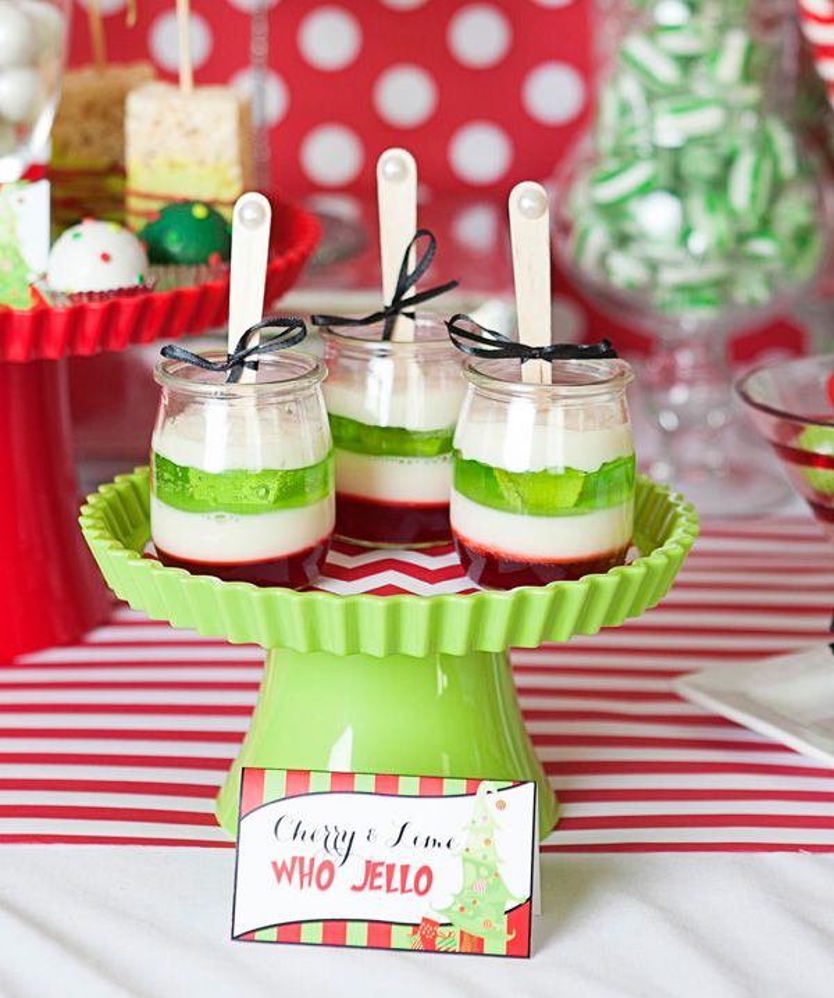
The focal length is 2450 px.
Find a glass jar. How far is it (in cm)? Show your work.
Location: (242, 471)
Edge pixels: (223, 355), (250, 580)
Apparent size = sqrt((250 - 223)**2 + (580 - 355)**2) = 227 px
True size ~ 7.8 cm
Depth = focal length * true size / apparent size = 2450 * 7.8 / 227 = 84.2 cm
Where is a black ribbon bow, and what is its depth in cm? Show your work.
Location: (516, 349)
Edge pixels: (449, 335), (616, 357)
Apparent size = sqrt((616 - 449)**2 + (357 - 335)**2) = 168 px
True size ~ 5.9 cm
Depth = focal length * true size / apparent size = 2450 * 5.9 / 168 = 86.0 cm
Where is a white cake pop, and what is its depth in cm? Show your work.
Location: (96, 259)
Edge pixels: (49, 263), (146, 255)
Apparent size = sqrt((146 - 49)**2 + (263 - 255)**2) = 97 px
True size ~ 3.9 cm
Depth = focal length * true size / apparent size = 2450 * 3.9 / 97 = 98.5 cm
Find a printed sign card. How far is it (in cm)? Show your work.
Location: (385, 861)
Edge pixels: (238, 855), (533, 869)
Apparent size = sqrt((533 - 238)**2 + (869 - 855)**2) = 295 px
True size ~ 10.0 cm
Depth = focal length * true size / apparent size = 2450 * 10.0 / 295 = 83.1 cm
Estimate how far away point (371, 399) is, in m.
0.889
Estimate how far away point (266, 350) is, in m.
0.849
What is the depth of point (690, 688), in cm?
100.9
